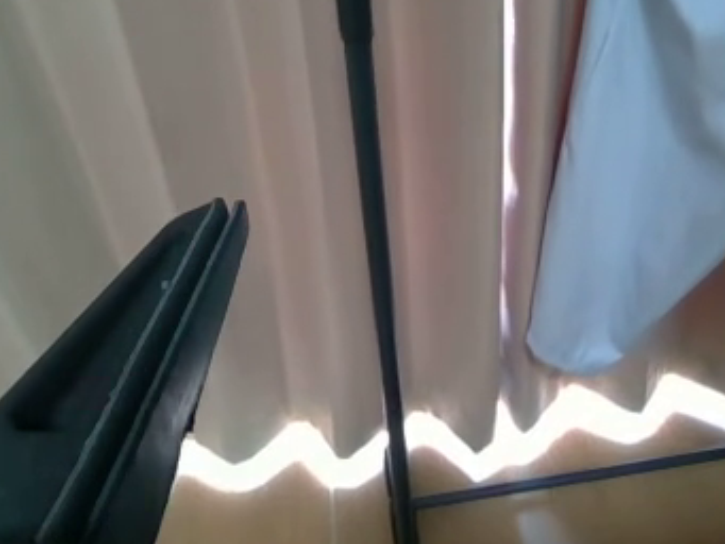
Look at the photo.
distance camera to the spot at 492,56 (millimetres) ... 718
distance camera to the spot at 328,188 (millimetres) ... 817
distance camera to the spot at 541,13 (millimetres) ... 686
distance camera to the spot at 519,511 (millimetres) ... 1027
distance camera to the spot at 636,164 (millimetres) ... 744
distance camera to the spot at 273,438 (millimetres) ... 1126
